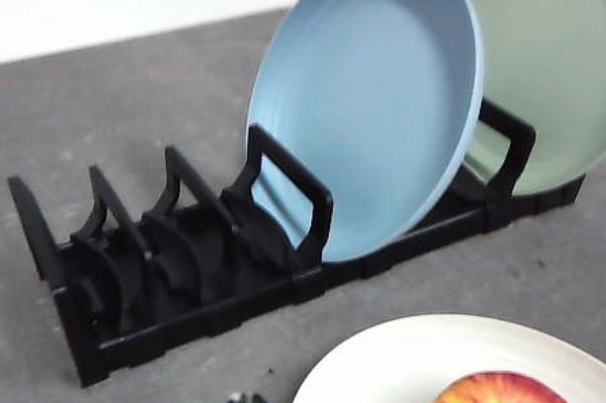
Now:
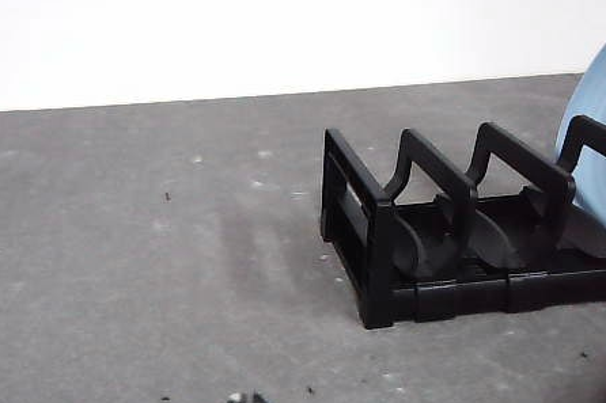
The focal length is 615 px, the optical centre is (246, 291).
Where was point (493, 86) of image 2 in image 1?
[209, 32]
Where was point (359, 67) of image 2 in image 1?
[69, 25]
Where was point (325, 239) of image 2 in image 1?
[41, 276]
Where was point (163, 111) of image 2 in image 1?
out of view
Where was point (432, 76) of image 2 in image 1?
[149, 25]
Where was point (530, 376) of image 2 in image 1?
out of view
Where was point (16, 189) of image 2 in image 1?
out of view
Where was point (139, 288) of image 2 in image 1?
out of view
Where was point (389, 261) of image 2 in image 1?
[83, 333]
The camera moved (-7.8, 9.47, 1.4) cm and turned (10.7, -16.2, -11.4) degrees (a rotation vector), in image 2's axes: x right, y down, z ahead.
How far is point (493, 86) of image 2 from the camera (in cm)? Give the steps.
In image 1: (209, 32)
Lens distortion: small
With the camera's turn undone = (209, 32) rotated by (-10.7, 16.2, 11.4) degrees = (422, 168)
Shift in y = 168 - 86 = 82 px
Pixels from centre = 168 - 291 = -123 px
Depth = (focal length · move down - pixels from centre · move ahead) / shift = (615 · 9.47 - (-123) · 1.4) / 82 = (5824.05 - (-172.2)) / 82 = 5996.25 / 82 = 73.1 cm
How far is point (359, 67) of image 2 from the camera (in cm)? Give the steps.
In image 1: (69, 25)
Lens distortion: small
With the camera's turn undone = (69, 25) rotated by (-10.7, 16.2, 11.4) degrees = (292, 148)
Shift in y = 148 - 67 = 81 px
Pixels from centre = 148 - 291 = -143 px
Depth = (focal length · move down - pixels from centre · move ahead) / shift = (615 · 9.47 - (-143) · 1.4) / 81 = (5824.05 - (-200.2)) / 81 = 6024.25 / 81 = 74.4 cm
